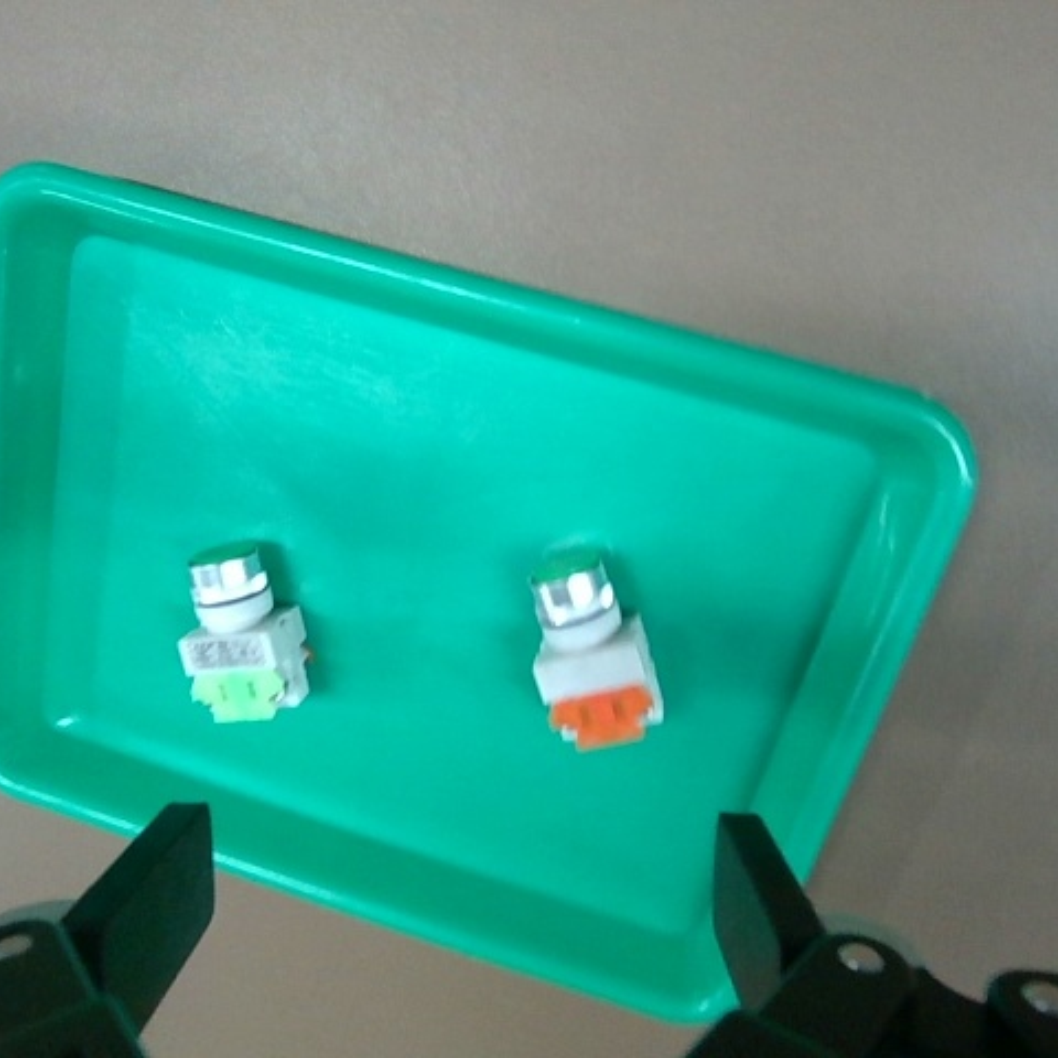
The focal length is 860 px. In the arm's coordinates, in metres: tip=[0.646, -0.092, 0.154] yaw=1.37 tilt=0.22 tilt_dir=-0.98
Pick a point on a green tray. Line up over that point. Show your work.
Green tray: pixel (199, 373)
Where the gripper would land: (548, 627)
Error right in the picture: about -0.130 m
Error up in the picture: about 0.086 m
Picture right, in the arm's axes = (cos(yaw), sin(yaw)) = (cos(1.37), sin(1.37)) = (0.199, 0.980)
Picture up, in the arm's axes = (-sin(yaw), cos(yaw)) = (-0.980, 0.199)
Move = error right * picture right + error up * picture up = -0.130 * (0.199, 0.980) + 0.086 * (-0.980, 0.199) = (-0.110, -0.110) m
New position = tip + move = (0.646, -0.092) + (-0.110, -0.110) = (0.536, -0.202) m
Distance to move = sqrt((-0.110)^2 + (-0.110)^2) = 0.156 m
Lined up to begin with (within 0.02 m)? 0.156 >= 0.02, so no
